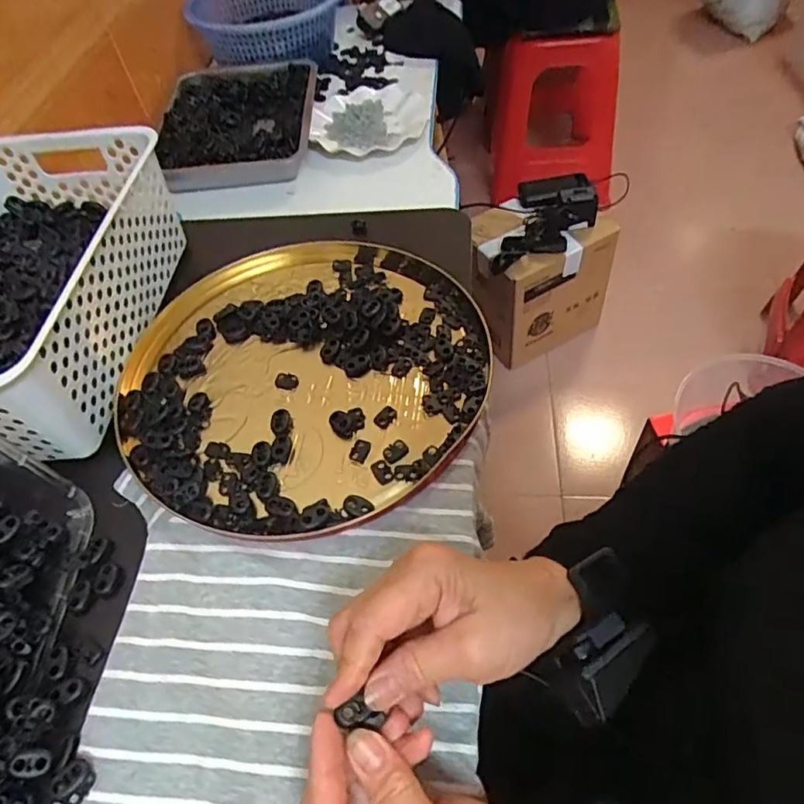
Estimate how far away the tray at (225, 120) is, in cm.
90.2
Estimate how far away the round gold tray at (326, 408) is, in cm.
46.6
